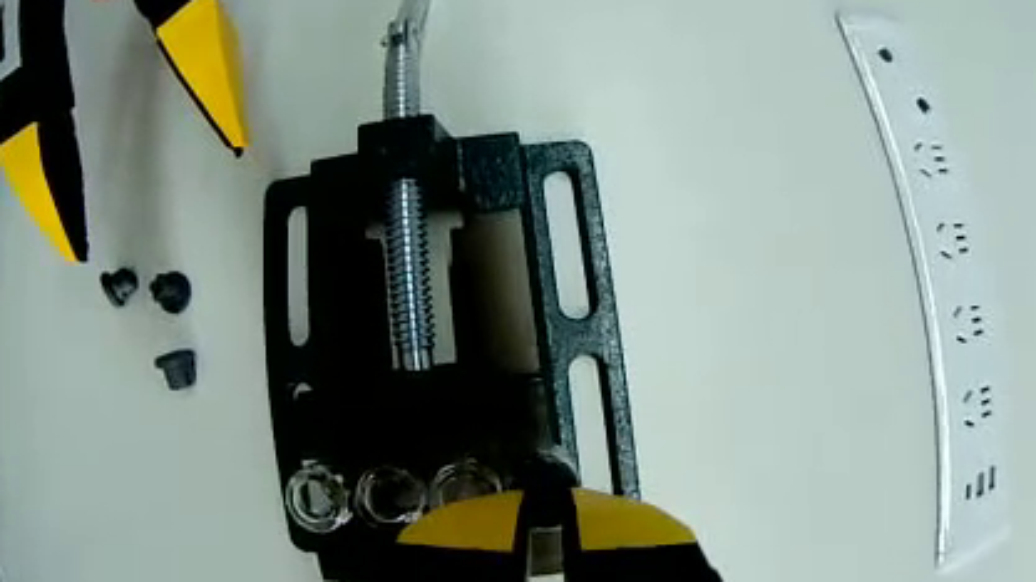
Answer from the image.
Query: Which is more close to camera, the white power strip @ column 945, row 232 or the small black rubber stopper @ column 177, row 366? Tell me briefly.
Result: The small black rubber stopper, I think.
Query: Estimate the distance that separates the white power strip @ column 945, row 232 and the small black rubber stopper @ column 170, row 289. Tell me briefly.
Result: roughly 14.3 in
